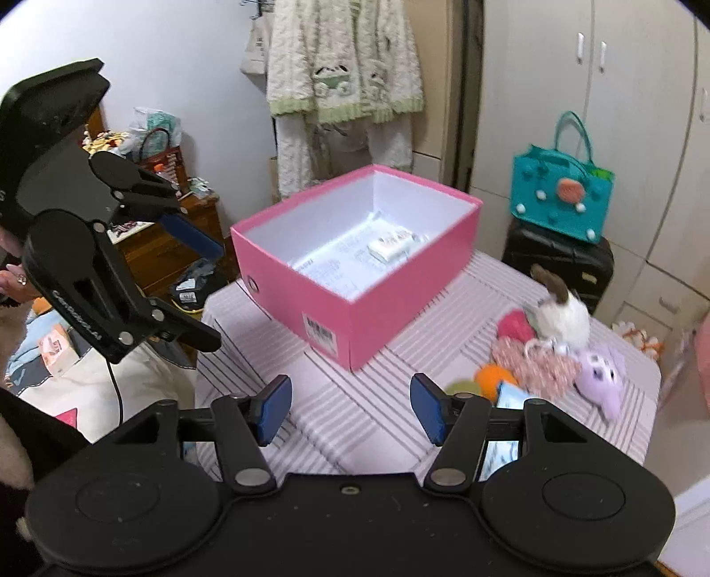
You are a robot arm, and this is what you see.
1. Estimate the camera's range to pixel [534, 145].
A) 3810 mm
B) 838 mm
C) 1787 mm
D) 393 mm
B
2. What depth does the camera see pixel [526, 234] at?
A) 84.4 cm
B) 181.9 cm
A
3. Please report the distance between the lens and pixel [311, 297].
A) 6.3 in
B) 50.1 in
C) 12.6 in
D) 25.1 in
C
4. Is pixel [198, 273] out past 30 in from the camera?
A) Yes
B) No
A
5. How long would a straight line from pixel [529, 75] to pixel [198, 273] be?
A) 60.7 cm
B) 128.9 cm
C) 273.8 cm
B
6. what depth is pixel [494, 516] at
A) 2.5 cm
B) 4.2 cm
B
